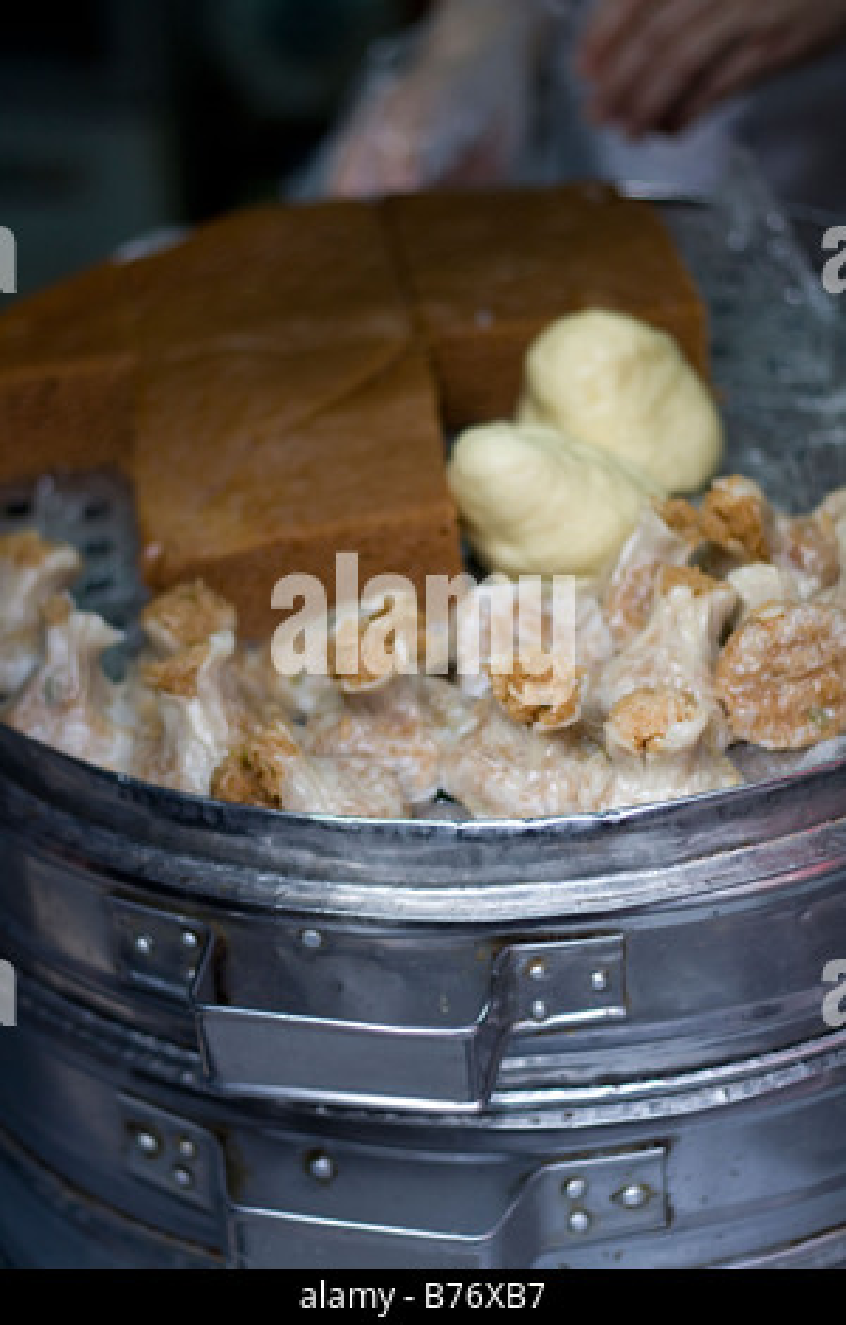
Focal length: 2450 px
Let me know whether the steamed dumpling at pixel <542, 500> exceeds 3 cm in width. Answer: yep
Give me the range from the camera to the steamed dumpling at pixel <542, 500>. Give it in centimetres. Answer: 67.3 cm
